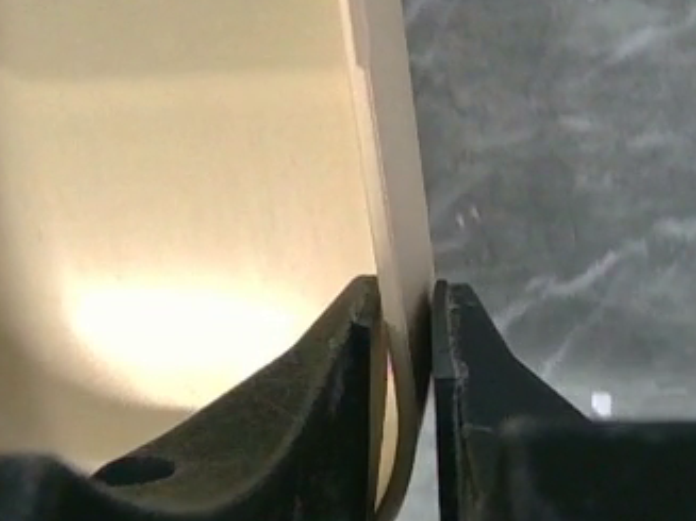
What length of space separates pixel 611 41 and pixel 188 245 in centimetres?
8.5

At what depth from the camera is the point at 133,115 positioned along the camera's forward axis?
17.2 centimetres

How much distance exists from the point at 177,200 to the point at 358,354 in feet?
0.24

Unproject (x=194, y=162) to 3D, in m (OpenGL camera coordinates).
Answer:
(-0.028, 0.018, -0.171)

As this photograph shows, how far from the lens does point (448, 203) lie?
16.4cm

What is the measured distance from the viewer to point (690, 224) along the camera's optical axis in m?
0.16

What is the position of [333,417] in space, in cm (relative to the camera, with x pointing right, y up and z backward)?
(-0.1, -1.5, -9.3)

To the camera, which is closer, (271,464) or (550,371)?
(271,464)

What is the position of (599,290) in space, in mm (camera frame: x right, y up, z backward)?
(45, -5, -163)

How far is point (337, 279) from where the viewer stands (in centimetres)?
17.0

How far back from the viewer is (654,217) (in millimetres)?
157

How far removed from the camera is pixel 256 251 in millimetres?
173

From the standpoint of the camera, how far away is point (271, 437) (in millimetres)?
86

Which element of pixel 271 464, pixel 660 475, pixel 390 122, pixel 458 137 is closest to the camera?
pixel 660 475

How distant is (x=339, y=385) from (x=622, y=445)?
0.224 ft

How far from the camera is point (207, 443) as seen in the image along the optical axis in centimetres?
8.5

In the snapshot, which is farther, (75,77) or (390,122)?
(75,77)

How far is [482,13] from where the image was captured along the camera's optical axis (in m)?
0.15

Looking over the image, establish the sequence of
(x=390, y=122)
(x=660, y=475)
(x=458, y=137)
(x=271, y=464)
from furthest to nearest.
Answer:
(x=458, y=137) → (x=390, y=122) → (x=271, y=464) → (x=660, y=475)

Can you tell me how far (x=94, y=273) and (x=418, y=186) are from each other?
70mm

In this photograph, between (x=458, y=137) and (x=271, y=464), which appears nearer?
(x=271, y=464)

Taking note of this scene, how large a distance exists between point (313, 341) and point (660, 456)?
0.08 m

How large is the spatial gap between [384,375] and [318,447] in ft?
0.16
